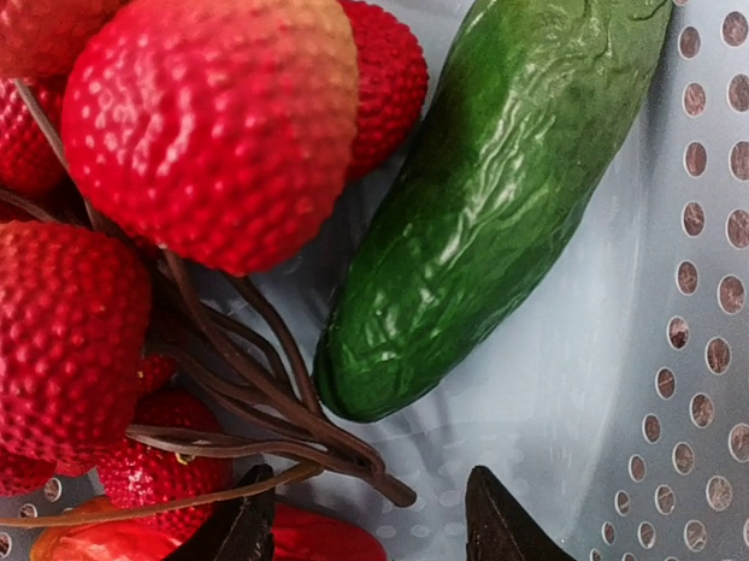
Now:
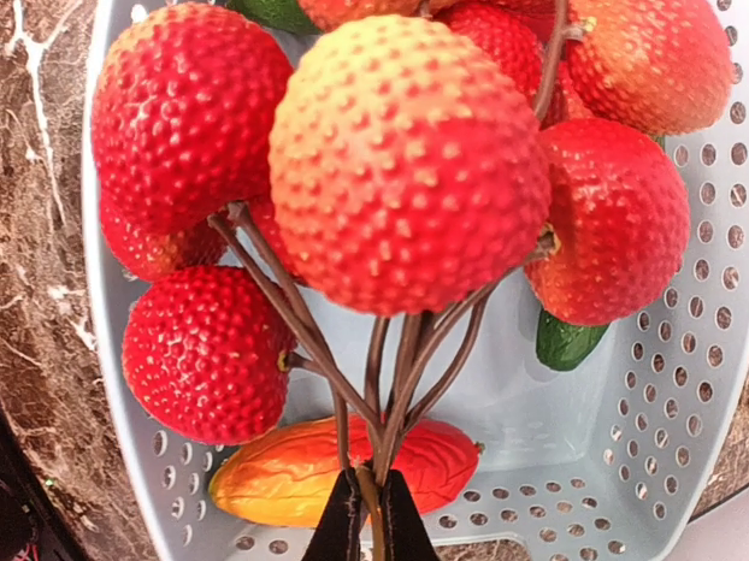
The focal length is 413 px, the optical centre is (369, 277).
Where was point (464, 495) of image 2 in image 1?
out of view
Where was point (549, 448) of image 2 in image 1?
hidden
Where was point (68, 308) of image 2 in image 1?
out of view
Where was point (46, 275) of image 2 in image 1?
out of view
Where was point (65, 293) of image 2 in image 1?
out of view
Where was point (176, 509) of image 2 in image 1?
out of view
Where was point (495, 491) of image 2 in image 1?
out of view
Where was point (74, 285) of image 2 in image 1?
out of view
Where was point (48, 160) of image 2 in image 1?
out of view
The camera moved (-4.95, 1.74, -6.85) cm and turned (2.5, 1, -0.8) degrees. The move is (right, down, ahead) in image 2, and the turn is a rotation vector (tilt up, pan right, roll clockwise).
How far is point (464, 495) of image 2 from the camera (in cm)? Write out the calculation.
In image 1: out of view, so can't triangulate
Depth ≈ 17.9 cm
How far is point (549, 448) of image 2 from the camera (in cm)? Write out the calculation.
In image 1: hidden, so can't triangulate
Depth ≈ 19.4 cm
